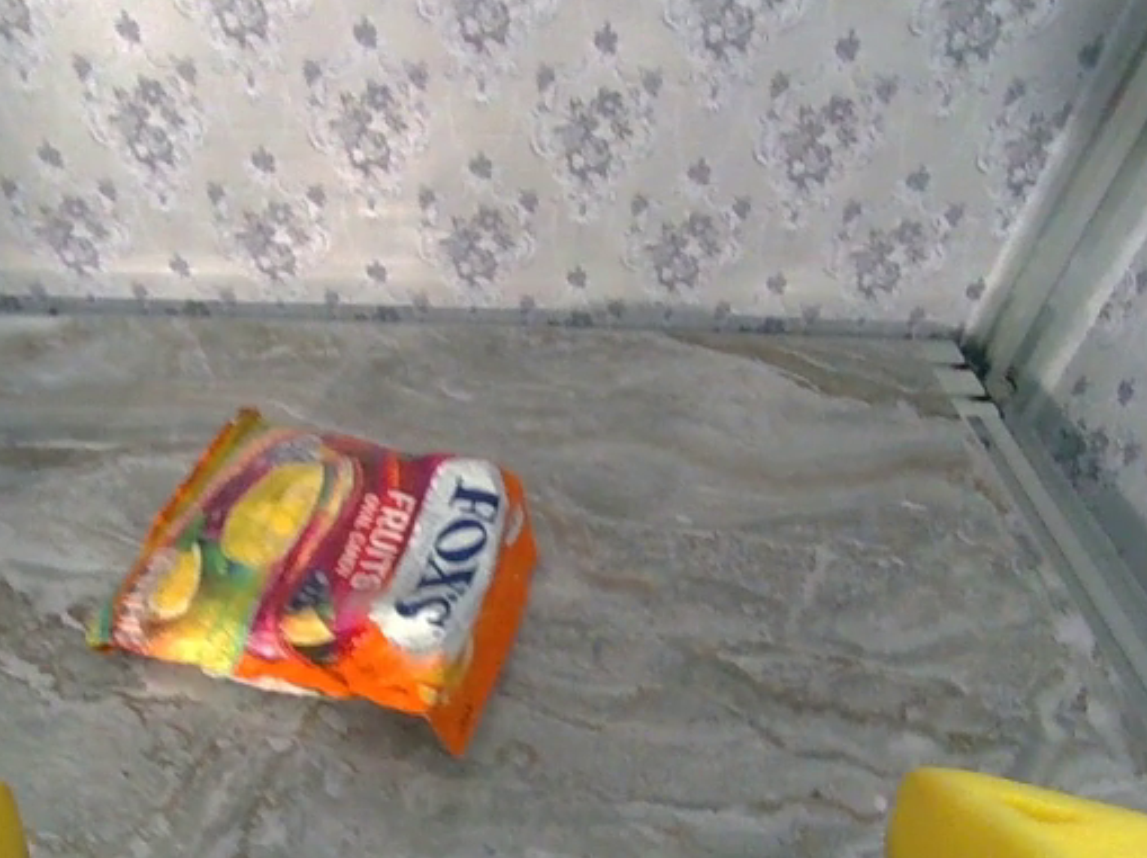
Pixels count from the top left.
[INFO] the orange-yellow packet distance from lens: 327 millimeters
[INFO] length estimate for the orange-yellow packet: 154 millimeters
